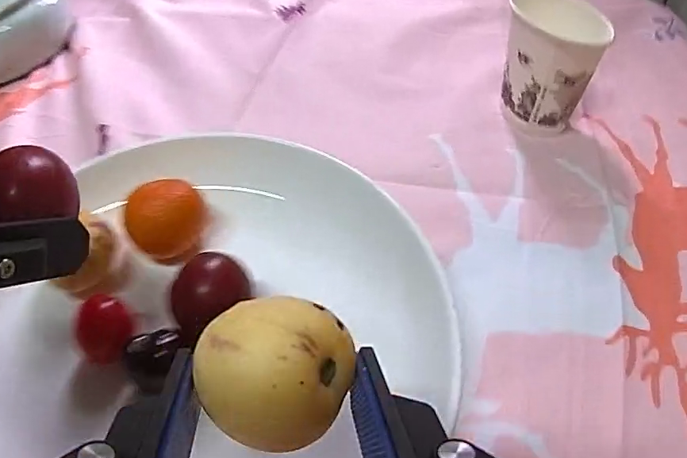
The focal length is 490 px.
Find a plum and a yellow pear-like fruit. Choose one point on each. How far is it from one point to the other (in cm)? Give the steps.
Plum: pixel (24, 186), depth: about 14.3 cm
Yellow pear-like fruit: pixel (275, 374), depth: about 9.4 cm
Offset in the image plane: about 9.3 cm
Depth offset = 14.3 - 9.4 = 4.9 cm
Distance = sqrt(offset in the image plane^2 + depth offset^2) = sqrt(9.3^2 + 4.9^2) = 10.5 cm
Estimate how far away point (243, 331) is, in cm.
10.0
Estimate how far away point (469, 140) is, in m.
0.29
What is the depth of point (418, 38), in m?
0.37
